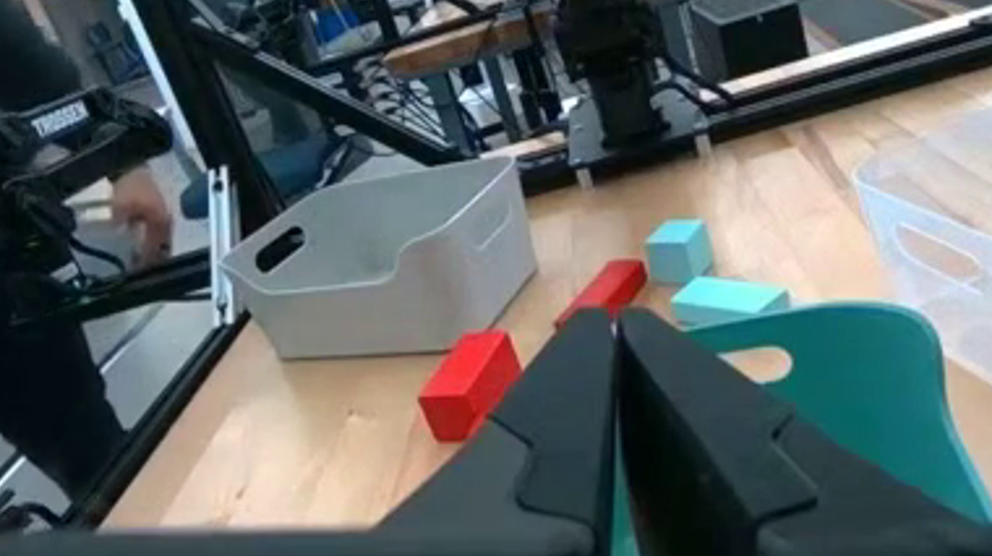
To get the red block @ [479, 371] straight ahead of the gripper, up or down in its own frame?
down

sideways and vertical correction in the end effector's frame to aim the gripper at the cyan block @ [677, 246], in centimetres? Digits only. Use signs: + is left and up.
-6.9, -15.1

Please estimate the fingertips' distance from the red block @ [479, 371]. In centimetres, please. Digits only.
33.6

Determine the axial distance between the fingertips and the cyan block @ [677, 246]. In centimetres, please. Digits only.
36.7

